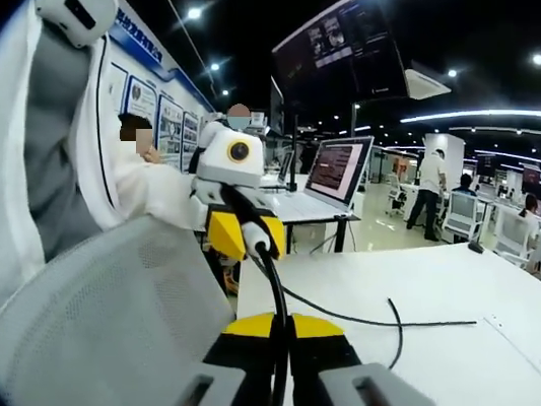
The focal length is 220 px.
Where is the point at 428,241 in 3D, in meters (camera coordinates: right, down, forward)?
(2.417, 0.541, 2.594)

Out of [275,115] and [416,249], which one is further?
[275,115]

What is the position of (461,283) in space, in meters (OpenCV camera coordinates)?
(0.573, 0.232, 0.418)

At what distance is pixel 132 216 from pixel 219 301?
213 millimetres

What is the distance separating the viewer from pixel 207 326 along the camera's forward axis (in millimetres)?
288

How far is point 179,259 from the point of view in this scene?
0.298 meters

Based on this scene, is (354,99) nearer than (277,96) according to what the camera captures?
Yes

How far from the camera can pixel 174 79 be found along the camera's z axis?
8.253ft

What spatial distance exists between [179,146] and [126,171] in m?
3.077

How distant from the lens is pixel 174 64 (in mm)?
2452

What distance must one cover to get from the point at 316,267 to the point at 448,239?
3.180 meters

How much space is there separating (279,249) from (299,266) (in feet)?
1.445

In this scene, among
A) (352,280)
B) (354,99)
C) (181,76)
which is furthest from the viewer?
(181,76)

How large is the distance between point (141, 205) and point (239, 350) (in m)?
0.265

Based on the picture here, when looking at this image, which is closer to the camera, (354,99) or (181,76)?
(354,99)

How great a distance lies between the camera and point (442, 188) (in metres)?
2.498

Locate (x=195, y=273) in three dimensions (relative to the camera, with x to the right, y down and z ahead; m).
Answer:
(-0.124, 0.113, 0.322)

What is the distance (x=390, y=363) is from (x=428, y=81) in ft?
10.865

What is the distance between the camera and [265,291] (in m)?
0.456

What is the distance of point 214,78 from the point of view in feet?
12.184

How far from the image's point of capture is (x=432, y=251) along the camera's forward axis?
0.665 metres

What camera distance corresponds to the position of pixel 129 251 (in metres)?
0.210

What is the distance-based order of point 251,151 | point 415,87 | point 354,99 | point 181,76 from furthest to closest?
point 181,76
point 415,87
point 354,99
point 251,151
